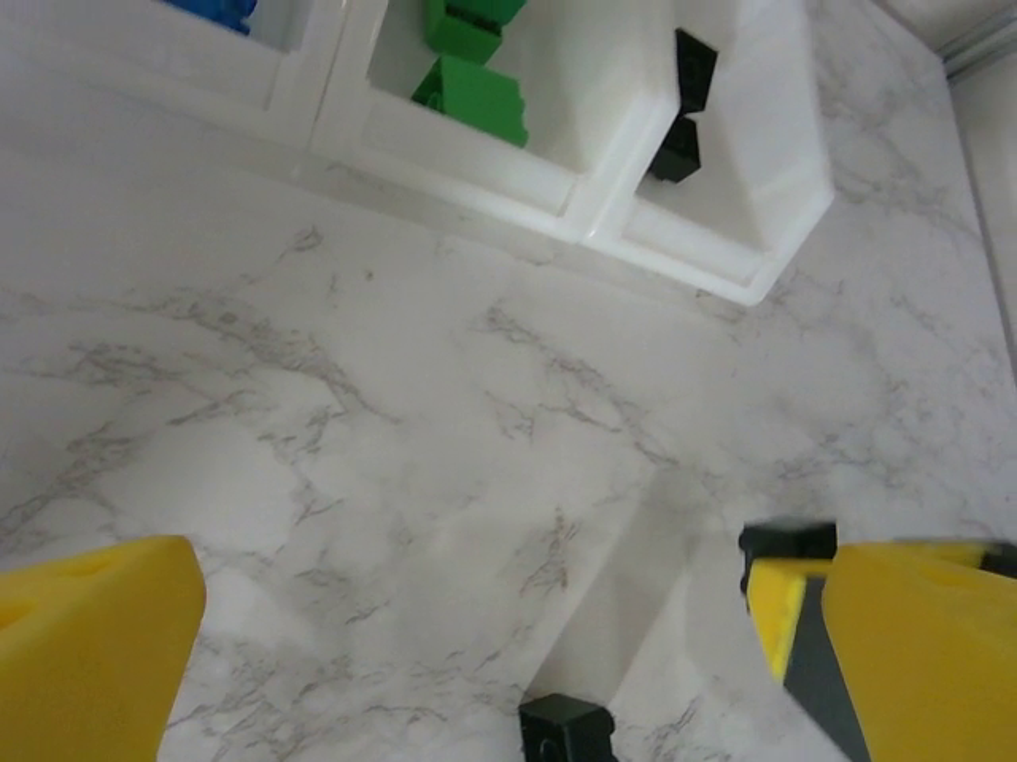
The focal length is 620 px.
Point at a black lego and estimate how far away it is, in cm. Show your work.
Position in the image: (569, 734)
Opposite edges: (520, 727), (614, 727)
Apparent span = 614 − 520 = 94 px
Real span ≈ 3.5 cm
Depth = focal length × real span ÷ apparent span = 620 × 3.5 ÷ 94 = 23.1 cm
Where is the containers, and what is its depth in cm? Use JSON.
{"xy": [714, 270], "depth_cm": 31.2}
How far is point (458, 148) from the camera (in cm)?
23.4
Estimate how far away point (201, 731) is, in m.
0.18
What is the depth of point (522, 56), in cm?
32.3
